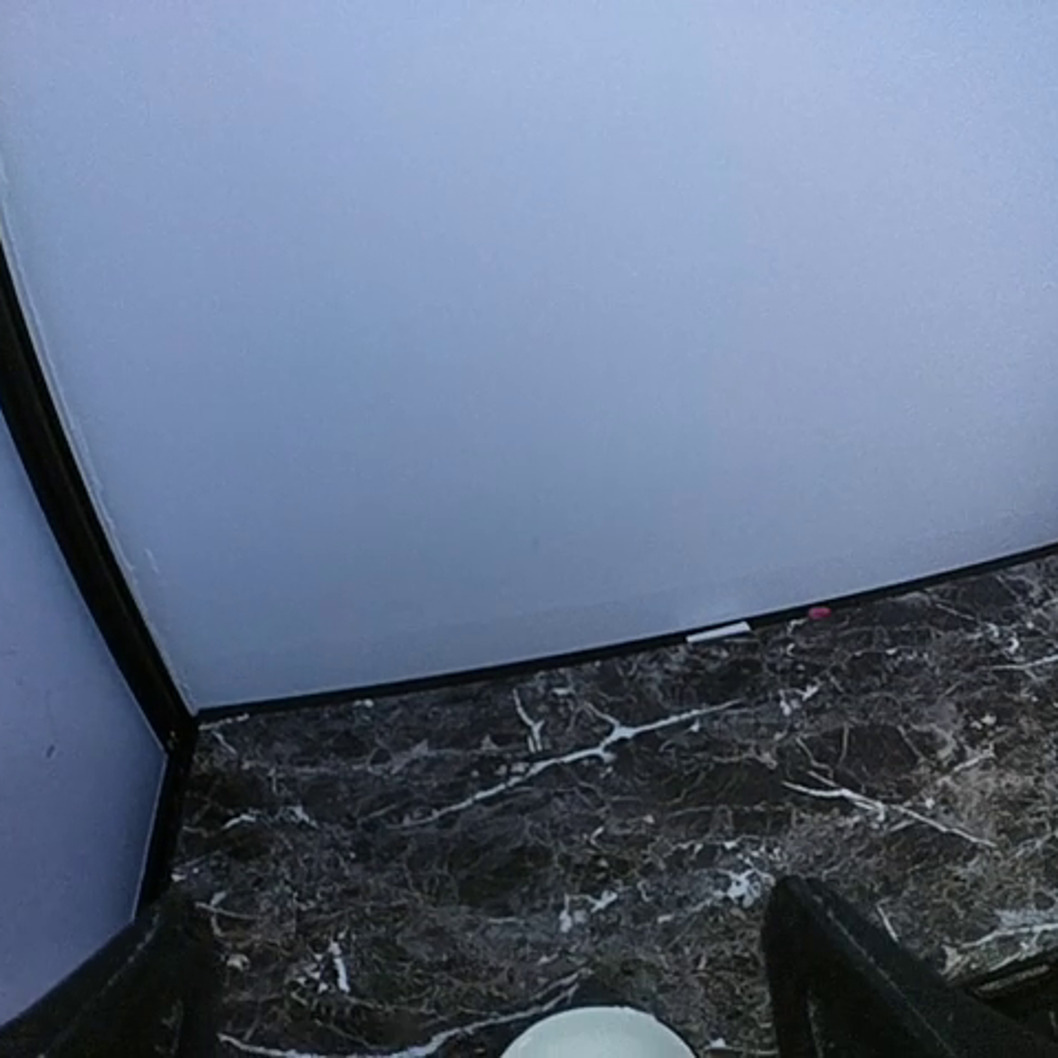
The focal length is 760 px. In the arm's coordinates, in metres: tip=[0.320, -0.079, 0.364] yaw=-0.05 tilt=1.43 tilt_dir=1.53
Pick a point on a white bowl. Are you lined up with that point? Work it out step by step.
White bowl: at (587, 1030)
Where the gripper would land if it went straight down: below the image
Gap right in the image ≈ 0.021 m
Gap up in the image ≈ 0.092 m
Image right, in the arm's axes = (cos(yaw), sin(yaw)) = (cos(-0.05), sin(-0.05)) = (0.999, -0.050)
Image up, in the arm's axes = (-sin(yaw), cos(yaw)) = (0.050, 0.999)
Move = gap right × image right + gap up × image up = 0.021 × (0.999, -0.050) + 0.092 × (0.050, 0.999) = (0.026, 0.091) m
Goal = tip + move = (0.320, -0.079) + (0.026, 0.091) = (0.346, 0.012) m
Length of the move = √(0.026² + 0.091²) = 0.095 m
Lined up (within 0.02 m)? 0.095 ≥ 0.02, so no
